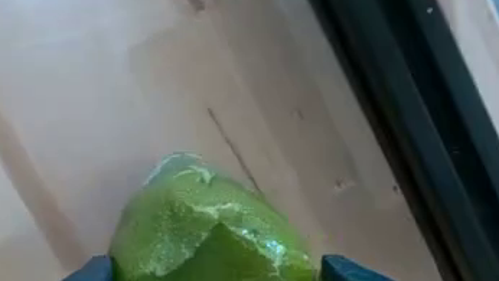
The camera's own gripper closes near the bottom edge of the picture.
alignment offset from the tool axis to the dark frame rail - right: 0.050 m, then up: 0.032 m
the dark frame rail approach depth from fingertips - 0.016 m
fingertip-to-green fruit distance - 0.016 m
